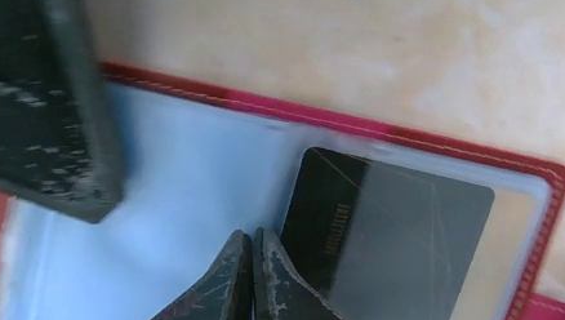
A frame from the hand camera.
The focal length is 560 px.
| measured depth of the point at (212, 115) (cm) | 14 |
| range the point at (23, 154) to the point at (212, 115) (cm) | 5 |
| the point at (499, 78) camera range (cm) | 15 |
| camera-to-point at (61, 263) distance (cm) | 15 |
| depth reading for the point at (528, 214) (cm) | 16 |
